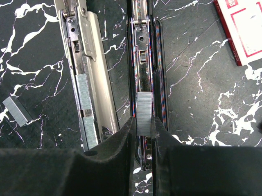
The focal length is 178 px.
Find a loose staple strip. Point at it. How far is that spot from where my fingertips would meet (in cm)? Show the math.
Where the fingertips would meet: pixel (143, 120), depth ≈ 14.9 cm
Loose staple strip: pixel (17, 110), depth ≈ 20.1 cm
Forward = object depth - fingertip depth = 20.1 - 14.9 = 5.2 cm
Right of the fingertips ≈ -14.7 cm
Down from the fingertips ≈ -0.5 cm
Straight-line distance = sqrt(forward^2 + right^2 + down^2) = sqrt(5.2^2 + (-14.7)^2 + (-0.5)^2) = 15.6 cm
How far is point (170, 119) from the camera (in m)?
0.189
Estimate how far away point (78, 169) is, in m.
0.038
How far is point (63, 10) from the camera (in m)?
0.161
